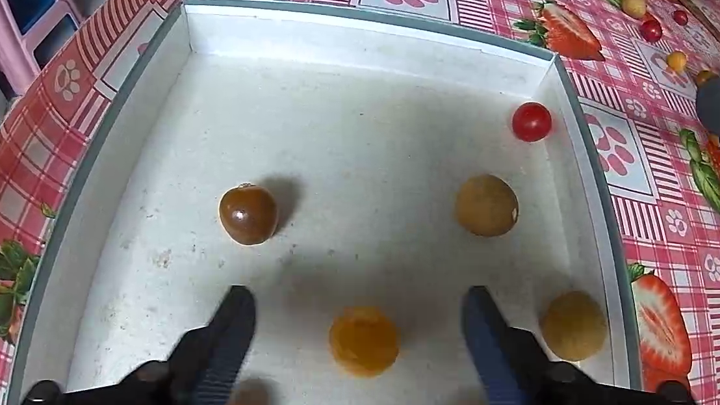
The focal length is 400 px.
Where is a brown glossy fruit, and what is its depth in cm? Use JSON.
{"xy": [249, 213], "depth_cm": 13.6}
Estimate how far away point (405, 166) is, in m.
0.178
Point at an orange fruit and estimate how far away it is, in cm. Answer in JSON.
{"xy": [364, 341], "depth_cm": 11.8}
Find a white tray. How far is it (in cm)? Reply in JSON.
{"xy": [583, 147], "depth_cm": 16.2}
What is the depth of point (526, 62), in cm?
19.9
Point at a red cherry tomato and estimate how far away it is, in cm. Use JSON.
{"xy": [531, 122], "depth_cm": 18.9}
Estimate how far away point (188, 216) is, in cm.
15.4
